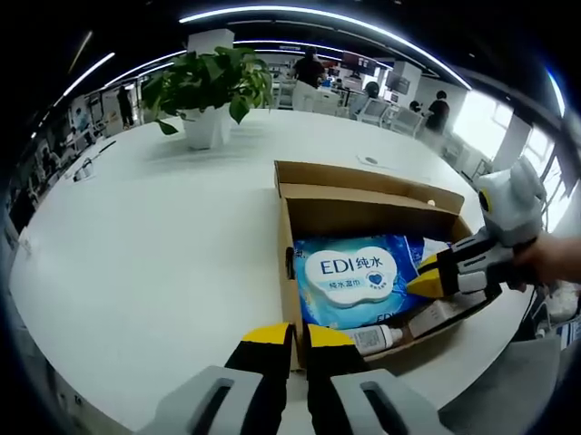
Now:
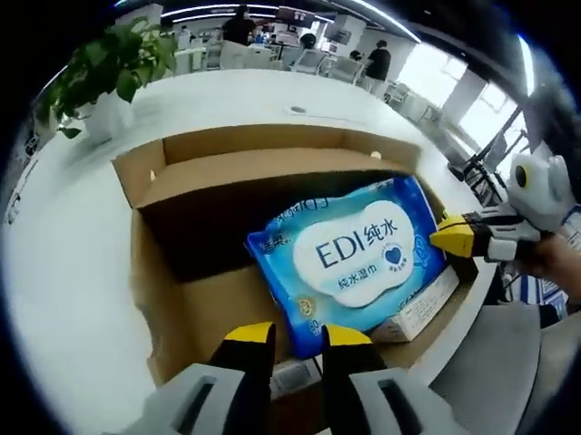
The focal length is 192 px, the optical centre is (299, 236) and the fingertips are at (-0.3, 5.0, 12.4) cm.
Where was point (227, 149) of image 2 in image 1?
[321, 182]
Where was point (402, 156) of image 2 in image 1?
[451, 204]
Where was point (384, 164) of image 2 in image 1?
[436, 208]
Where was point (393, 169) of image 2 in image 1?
[444, 211]
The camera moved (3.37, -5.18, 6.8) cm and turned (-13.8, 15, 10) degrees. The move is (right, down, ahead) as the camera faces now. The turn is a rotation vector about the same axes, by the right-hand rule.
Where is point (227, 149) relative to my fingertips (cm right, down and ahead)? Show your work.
In image 1: (321, 182)
Lens distortion: too large to triangulate
Depth ≈ 23.0 cm
Right of the camera ≈ -9.9 cm
Down from the camera ≈ -11.9 cm
From the fingertips = (right, down, depth) - fingertips = (-9.9, -11.9, 23.0) - (-0.3, 5.0, 12.4) = (-9.6, -16.9, 10.6) cm
Between the fingers? no
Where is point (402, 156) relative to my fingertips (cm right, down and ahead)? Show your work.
In image 1: (451, 204)
Lens distortion: too large to triangulate
Depth ≈ 22.2 cm
Right of the camera ≈ 14.3 cm
Down from the camera ≈ -11.2 cm
From the fingertips = (right, down, depth) - fingertips = (14.3, -11.2, 22.2) - (-0.3, 5.0, 12.4) = (14.6, -16.2, 9.8) cm
Between the fingers? no
